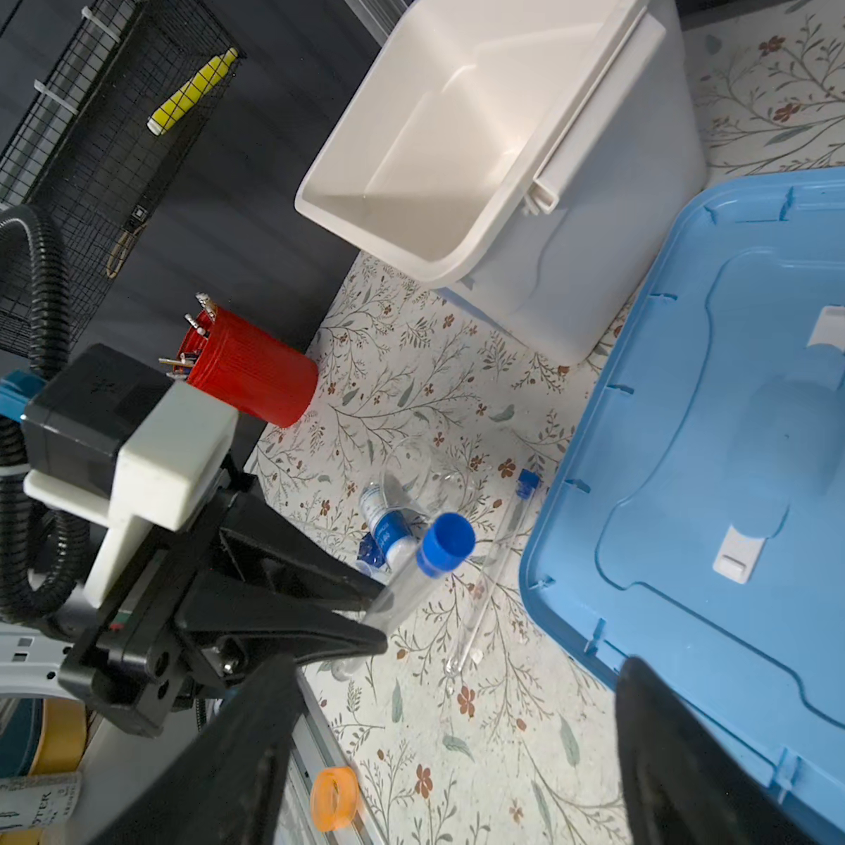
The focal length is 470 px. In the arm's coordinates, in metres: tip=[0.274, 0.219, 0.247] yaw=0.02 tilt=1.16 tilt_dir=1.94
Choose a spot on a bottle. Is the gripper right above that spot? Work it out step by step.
Bottle: pixel (448, 543)
Where the gripper would land: (723, 710)
Gap right in the picture ~ -0.026 m
Gap up in the picture ~ 0.041 m
Picture right, in the arm's axes = (cos(yaw), sin(yaw)) = (cos(0.02), sin(0.02)) = (1.000, 0.020)
Picture up, in the arm's axes = (-sin(yaw), cos(yaw)) = (-0.020, 1.000)
Move = gap right * picture right + gap up * picture up = -0.026 * (1.000, 0.020) + 0.041 * (-0.020, 1.000) = (-0.027, 0.040) m
Target = tip + move = (0.274, 0.219) + (-0.027, 0.040) = (0.247, 0.259) m
Distance to move = sqrt((-0.027)**2 + 0.040**2) = 0.048 m
Lined up (within 0.02 m)? 0.048 >= 0.02, so no
